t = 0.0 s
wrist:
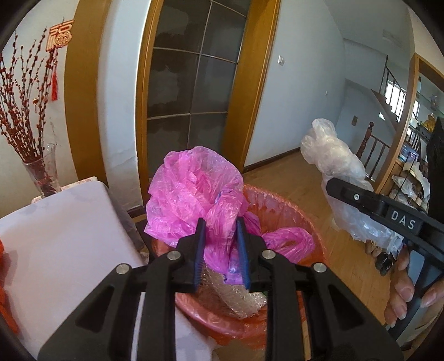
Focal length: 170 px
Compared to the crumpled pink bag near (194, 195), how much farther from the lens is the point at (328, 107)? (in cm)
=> 280.2
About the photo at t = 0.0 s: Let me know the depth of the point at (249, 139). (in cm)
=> 151.8
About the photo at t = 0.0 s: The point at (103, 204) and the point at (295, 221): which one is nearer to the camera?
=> point at (103, 204)
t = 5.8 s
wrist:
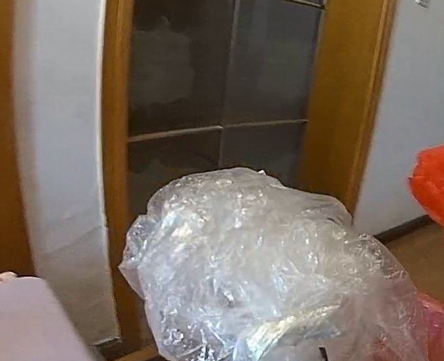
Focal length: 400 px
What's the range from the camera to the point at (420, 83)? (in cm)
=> 159.7
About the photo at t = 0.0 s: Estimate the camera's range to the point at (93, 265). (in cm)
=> 16.0
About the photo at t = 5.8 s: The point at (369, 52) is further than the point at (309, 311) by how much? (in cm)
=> 126.3
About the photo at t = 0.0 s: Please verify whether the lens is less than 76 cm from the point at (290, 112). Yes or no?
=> No
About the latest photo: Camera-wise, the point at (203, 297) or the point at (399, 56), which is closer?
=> point at (203, 297)
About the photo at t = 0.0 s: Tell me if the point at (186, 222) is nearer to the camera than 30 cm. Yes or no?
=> Yes
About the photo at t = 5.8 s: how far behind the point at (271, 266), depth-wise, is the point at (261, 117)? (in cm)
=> 143.4
